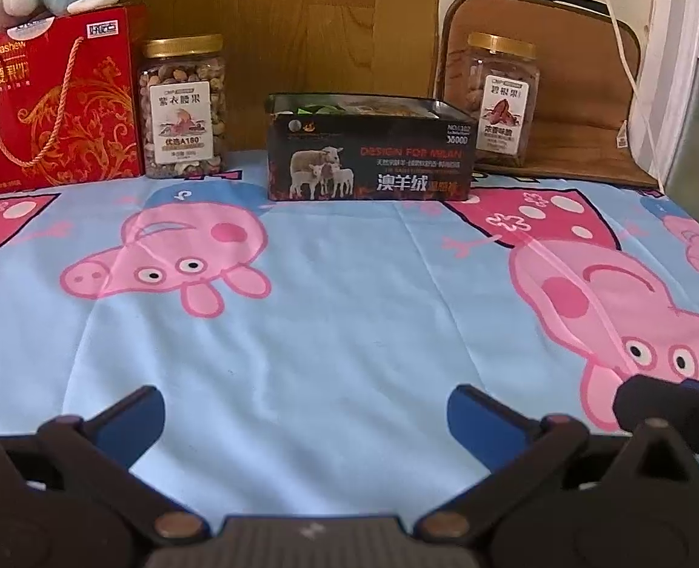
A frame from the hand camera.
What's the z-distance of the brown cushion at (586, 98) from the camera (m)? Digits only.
0.593
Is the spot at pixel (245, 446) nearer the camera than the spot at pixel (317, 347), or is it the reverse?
spot at pixel (245, 446)
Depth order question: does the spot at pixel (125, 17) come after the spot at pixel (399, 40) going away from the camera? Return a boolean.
false
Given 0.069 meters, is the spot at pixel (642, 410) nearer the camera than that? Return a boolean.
false
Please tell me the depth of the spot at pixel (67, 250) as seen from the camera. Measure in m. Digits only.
0.305
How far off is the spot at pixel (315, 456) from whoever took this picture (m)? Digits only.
0.196
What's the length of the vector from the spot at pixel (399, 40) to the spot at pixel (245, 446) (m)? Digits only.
0.527
